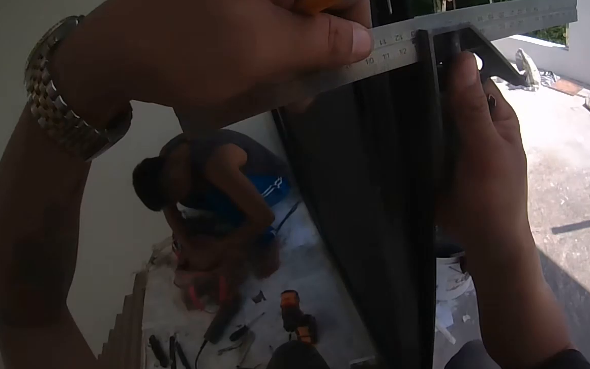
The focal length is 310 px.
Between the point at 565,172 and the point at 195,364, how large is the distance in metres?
2.124

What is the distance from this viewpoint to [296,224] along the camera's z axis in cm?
161.6

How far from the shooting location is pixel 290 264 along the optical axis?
1.428 meters

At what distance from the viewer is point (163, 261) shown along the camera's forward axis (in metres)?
1.664

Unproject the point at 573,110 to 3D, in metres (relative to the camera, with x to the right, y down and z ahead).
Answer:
(2.186, -0.502, 1.681)

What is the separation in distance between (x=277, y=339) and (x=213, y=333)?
29.6 centimetres

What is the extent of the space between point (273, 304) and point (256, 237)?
0.988ft

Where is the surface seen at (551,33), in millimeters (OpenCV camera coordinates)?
(3745, -2100, 3010)

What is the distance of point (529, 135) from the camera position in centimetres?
163.1

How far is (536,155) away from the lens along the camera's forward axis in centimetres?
150.6

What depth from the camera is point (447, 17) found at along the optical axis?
14.0 cm

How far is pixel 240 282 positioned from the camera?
134.6cm

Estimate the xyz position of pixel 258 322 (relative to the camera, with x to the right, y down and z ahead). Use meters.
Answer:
(-0.161, 0.576, 1.210)

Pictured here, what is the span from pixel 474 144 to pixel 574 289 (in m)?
1.325

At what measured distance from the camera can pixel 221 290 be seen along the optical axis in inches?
51.50

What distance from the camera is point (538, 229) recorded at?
3.818ft
